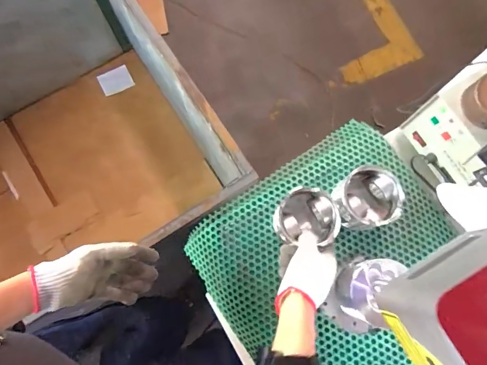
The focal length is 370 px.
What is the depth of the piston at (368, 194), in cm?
59.7
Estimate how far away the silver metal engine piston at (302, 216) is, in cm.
59.0
